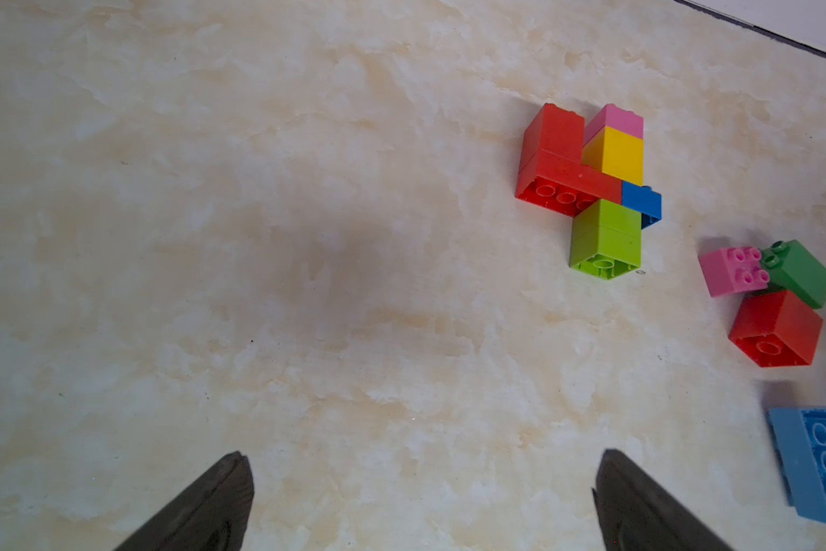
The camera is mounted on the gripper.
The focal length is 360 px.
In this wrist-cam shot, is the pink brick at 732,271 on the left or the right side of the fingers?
Right.

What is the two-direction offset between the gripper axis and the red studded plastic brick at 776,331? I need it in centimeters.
24 centimeters to the right; 6 centimeters down.

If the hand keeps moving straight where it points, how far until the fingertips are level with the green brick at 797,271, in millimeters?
173 millimeters.

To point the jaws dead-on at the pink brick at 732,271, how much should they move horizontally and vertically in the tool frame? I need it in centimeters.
23 centimeters to the right; 3 centimeters down.

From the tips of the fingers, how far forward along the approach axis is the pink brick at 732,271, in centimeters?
18 centimeters.

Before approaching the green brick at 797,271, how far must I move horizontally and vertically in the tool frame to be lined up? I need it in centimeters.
28 centimeters to the right; 3 centimeters down.

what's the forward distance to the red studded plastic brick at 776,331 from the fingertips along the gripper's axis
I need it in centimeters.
14 centimeters.

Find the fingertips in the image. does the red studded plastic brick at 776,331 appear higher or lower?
Higher.

